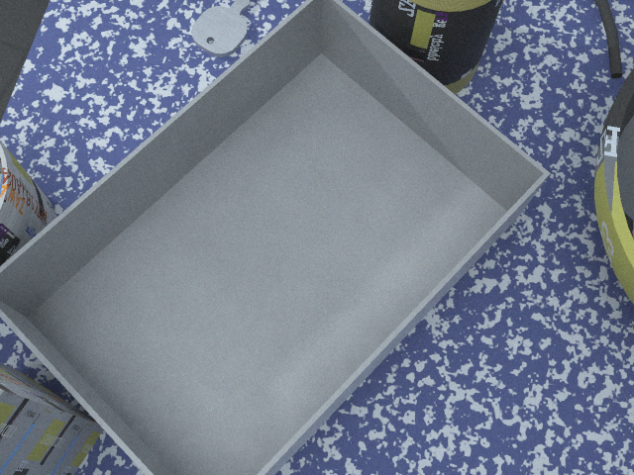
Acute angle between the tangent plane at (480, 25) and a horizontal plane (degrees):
90°
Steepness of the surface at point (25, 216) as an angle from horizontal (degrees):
89°
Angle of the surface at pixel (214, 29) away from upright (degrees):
90°
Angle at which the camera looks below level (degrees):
71°
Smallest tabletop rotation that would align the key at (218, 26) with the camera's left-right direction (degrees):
56°
